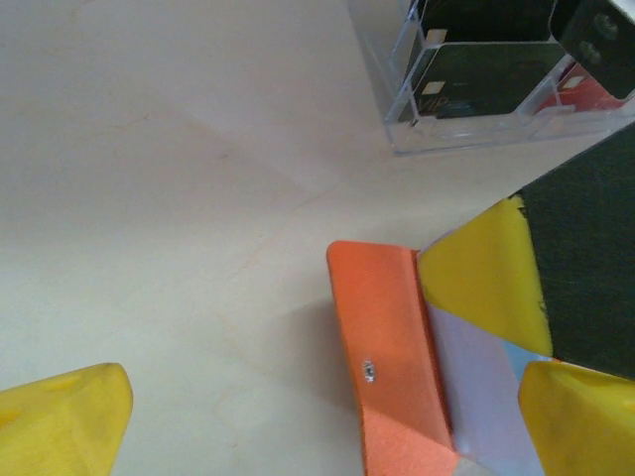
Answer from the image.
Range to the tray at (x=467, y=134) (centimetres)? Its depth is about 24.1 centimetres.
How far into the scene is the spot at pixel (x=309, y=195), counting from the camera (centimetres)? 20.3 centimetres or so.
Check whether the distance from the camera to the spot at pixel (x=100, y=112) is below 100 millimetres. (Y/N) N.
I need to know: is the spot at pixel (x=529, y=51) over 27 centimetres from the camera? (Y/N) N.
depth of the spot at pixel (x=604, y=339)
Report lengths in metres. 0.073 metres.
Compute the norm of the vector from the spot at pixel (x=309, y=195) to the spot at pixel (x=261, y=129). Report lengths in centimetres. Straight line: 4.4 centimetres.
